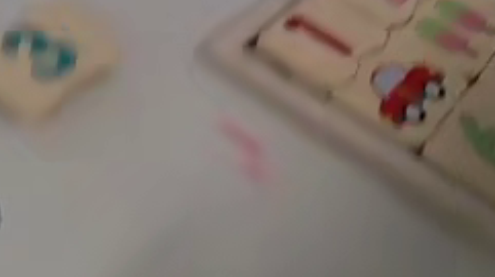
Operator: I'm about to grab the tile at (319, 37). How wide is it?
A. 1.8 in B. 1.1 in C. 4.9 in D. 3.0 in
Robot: B
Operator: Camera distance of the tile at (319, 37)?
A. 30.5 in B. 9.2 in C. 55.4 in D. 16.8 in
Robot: B
